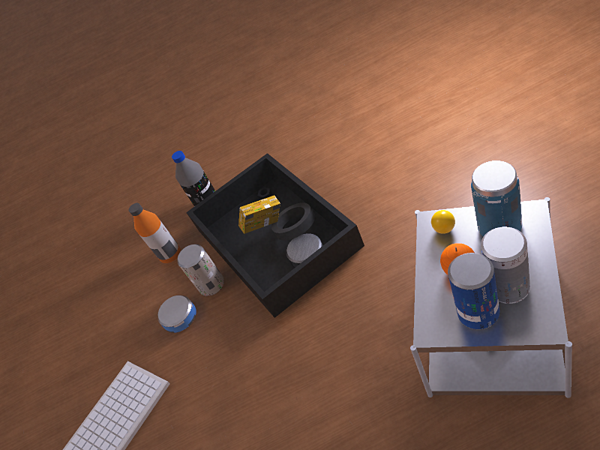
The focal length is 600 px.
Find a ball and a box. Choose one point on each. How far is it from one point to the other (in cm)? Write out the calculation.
Ball: at (442, 221), depth ~ 107.1 cm
Box: at (259, 214), depth ~ 138.9 cm
Gap across the image ~ 34.7 cm
Depth gap = 138.9 - 107.1 = 31.8 cm
Distance = sqrt(gap across the image**2 + depth gap**2) = sqrt(34.7**2 + 31.8**2) = 47.1 cm
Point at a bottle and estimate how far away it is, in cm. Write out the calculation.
Location: (192, 178)
Edges: (174, 152), (205, 198)
Span in the image = sqrt((205 - 174)**2 + (198 - 152)**2) = 55 px
True span ~ 14.2 cm
Depth = focal length * true span / span in the image = 600 * 14.2 / 55 = 154.9 cm
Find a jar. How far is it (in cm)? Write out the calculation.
Location: (496, 196)
Edges: (473, 201), (519, 193)
Span in the image = sqrt((519 - 473)**2 + (201 - 193)**2) = 47 px
True span ~ 7.3 cm
Depth = focal length * true span / span in the image = 600 * 7.3 / 47 = 93.2 cm
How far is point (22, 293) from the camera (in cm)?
164.0
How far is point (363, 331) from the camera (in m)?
1.23
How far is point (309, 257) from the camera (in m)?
1.30
